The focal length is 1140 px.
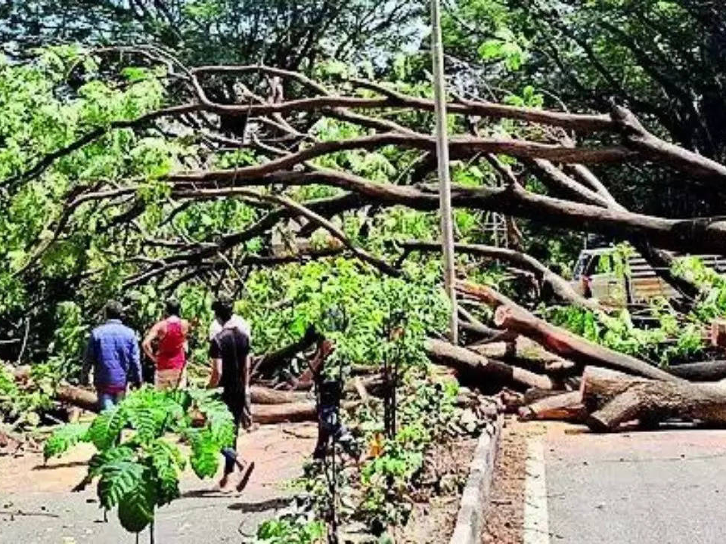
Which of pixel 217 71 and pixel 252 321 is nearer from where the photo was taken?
pixel 252 321

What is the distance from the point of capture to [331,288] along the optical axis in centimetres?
827

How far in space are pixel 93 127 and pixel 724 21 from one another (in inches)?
651

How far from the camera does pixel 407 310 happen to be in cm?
800

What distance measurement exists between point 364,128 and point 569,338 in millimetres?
3758

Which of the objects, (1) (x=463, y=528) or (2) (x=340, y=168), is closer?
(1) (x=463, y=528)

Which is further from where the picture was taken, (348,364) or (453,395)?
(453,395)

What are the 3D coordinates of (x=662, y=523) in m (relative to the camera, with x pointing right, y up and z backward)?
(1.82, -1.53, -6.97)

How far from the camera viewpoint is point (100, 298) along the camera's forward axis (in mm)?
13100

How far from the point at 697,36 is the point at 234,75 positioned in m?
11.9

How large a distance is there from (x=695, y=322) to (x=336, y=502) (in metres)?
7.45

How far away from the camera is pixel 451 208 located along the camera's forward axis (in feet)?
38.4

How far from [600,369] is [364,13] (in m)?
19.3

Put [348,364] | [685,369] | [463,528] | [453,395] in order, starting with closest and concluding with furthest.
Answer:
1. [463,528]
2. [348,364]
3. [453,395]
4. [685,369]

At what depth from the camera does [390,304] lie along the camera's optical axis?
7.90 metres

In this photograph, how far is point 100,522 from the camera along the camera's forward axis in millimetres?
7591

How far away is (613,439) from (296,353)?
3921 mm

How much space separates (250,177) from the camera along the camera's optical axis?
12.6 meters

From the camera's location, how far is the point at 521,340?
12.6 meters

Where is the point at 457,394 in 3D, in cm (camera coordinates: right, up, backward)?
(84, -108, -1016)

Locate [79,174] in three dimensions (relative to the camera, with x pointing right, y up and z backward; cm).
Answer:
(-321, 110, -1291)

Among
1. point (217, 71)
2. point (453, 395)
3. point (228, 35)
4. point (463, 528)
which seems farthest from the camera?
point (228, 35)

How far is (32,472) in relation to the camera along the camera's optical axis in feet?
33.0
